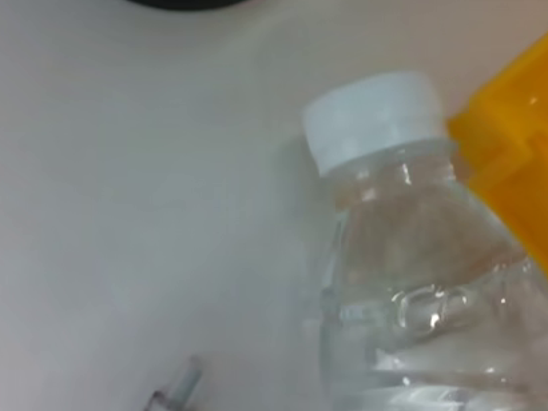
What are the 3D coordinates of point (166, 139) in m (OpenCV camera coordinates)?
(-0.027, -0.017, 0.206)

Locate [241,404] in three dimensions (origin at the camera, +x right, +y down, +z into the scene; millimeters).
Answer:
(-8, 48, 198)

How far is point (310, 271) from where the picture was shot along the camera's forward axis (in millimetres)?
206

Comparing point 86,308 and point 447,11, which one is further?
point 447,11

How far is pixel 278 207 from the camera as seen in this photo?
0.21 metres

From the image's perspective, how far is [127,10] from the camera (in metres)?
0.21

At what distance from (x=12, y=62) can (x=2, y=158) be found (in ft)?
0.08

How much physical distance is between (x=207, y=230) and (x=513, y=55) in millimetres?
101

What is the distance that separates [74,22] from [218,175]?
53mm

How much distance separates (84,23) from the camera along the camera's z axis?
208 millimetres

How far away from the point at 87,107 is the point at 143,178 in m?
0.02

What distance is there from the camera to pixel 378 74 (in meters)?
0.22

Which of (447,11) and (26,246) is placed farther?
(447,11)

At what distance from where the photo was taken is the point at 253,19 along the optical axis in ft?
0.71

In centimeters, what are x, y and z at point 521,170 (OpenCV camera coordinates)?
(5.0, -0.7, 16.2)

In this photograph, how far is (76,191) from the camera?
7.87 inches

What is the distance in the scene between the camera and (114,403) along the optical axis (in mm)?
193

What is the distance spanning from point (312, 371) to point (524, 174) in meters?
0.07

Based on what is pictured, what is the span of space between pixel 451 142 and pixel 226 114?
61mm

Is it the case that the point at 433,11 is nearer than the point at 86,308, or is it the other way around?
the point at 86,308

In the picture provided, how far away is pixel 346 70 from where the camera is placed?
0.22 metres
